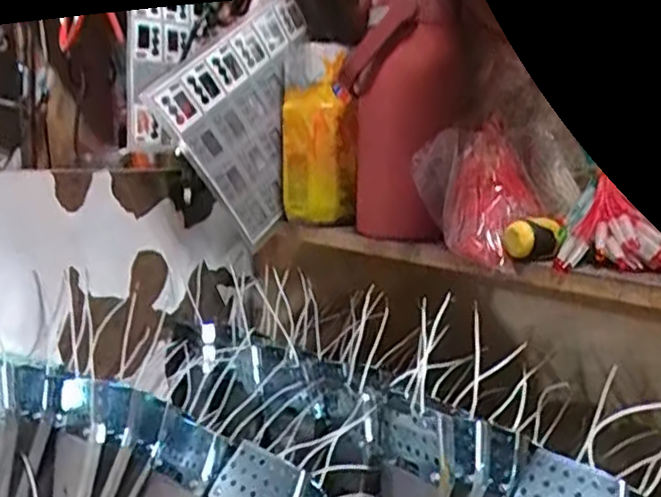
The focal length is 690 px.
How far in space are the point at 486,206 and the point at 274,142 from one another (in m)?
0.246

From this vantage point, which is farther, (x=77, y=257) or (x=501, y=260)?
(x=77, y=257)

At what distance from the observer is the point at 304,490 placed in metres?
0.465

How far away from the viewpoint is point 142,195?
646 millimetres

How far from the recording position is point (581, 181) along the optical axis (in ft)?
1.768

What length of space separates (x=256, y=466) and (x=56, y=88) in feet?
2.682

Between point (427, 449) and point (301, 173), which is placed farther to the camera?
point (301, 173)

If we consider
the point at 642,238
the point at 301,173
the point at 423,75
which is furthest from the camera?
the point at 301,173

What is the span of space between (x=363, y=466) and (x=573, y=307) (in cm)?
33.4

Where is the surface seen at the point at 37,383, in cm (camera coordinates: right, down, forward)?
(-24.2, 11.1, 56.9)

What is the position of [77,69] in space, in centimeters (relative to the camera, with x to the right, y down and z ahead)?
(-33.2, -23.5, 90.2)

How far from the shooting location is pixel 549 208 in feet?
1.745

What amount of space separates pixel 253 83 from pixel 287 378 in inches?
10.98

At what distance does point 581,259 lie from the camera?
1.537ft

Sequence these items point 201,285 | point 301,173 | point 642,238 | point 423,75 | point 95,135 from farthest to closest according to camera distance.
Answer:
point 95,135, point 201,285, point 301,173, point 423,75, point 642,238

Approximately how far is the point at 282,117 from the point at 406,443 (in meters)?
0.327

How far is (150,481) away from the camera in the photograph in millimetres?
525

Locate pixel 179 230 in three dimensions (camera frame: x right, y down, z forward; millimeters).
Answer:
(-149, -18, 681)

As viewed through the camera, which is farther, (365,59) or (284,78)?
(284,78)

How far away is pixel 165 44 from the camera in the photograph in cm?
69.5

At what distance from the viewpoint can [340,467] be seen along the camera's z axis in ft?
1.650

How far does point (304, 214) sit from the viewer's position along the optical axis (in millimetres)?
652

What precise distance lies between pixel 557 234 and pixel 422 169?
12.1cm
